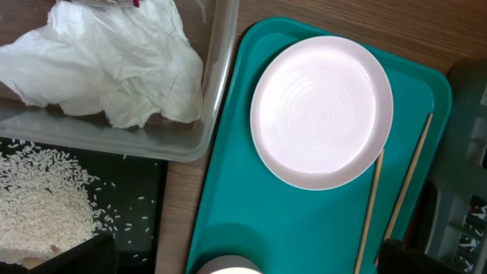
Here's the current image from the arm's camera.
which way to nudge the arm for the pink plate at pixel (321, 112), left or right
Easy: right.
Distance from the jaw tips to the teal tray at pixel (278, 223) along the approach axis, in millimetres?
Roughly 222 mm ahead of the tips.
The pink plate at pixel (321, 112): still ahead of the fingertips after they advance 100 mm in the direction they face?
yes
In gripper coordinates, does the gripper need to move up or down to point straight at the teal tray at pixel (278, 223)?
To aim directly at the teal tray at pixel (278, 223), the end effector must shift, in its own frame, down.
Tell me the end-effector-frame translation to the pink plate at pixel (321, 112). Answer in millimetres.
Move 92 mm to the right, 34 mm down and 262 mm forward.
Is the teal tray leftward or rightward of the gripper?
From what I can see, right.
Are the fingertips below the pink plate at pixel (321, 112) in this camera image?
Yes.
